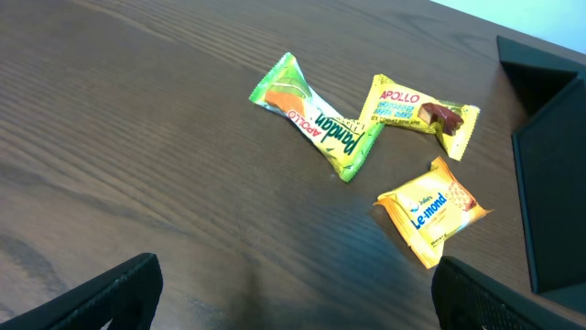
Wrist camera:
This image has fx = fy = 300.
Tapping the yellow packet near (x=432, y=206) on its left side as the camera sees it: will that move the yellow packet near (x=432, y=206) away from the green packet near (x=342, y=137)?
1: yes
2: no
1
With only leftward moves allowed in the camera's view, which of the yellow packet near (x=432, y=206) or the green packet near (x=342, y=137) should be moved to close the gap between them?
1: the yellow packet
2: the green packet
1
